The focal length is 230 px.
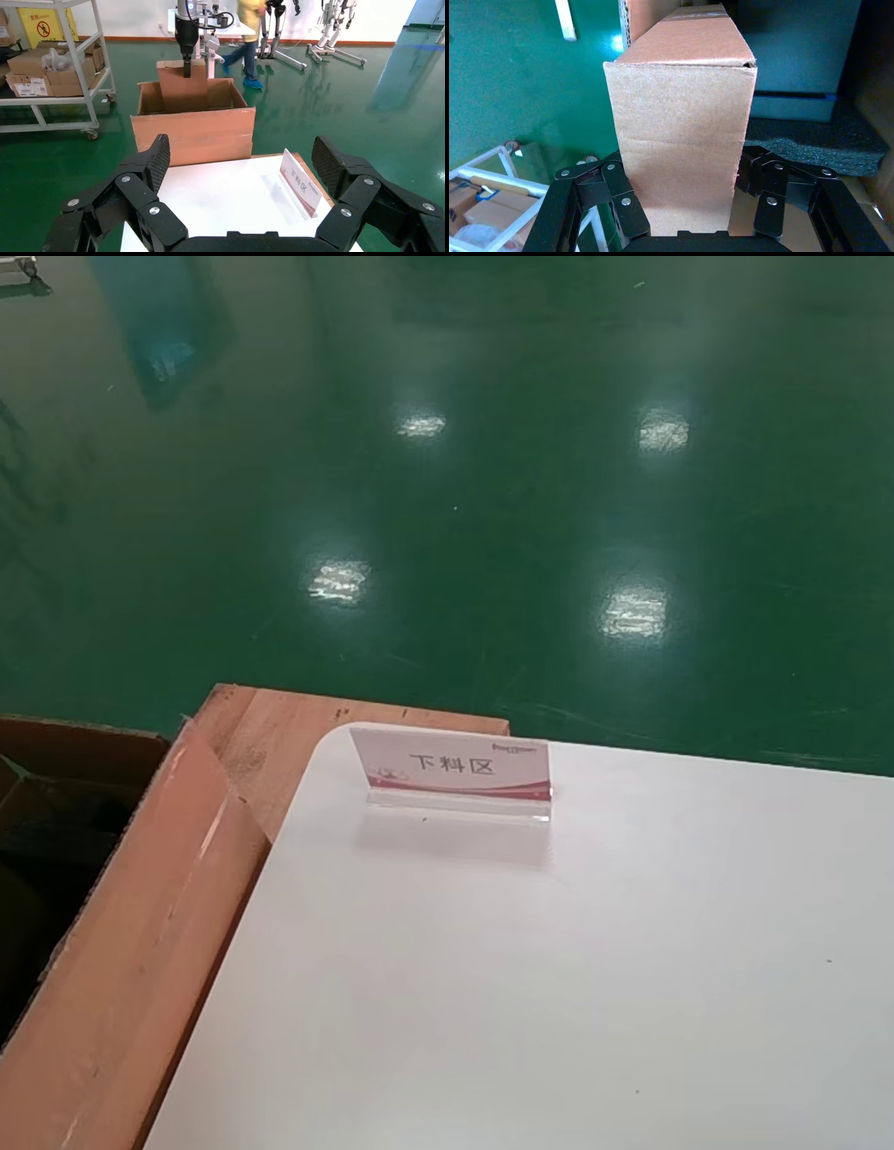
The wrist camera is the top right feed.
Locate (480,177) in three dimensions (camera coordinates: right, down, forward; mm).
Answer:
(-1080, 273, 1273)

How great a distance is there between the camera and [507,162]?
1668 millimetres

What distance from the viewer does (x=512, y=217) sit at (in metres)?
1.08

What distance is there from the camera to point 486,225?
1.04 meters

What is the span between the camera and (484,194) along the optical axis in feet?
3.94

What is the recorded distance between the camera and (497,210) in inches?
43.68

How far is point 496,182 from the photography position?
4.065 ft

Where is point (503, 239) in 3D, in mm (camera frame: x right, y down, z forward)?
(-723, 474, 966)

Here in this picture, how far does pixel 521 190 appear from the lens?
47.43 inches

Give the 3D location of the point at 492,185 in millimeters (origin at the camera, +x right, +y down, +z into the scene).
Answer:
(-985, 310, 1243)

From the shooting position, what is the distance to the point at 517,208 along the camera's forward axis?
1.12m
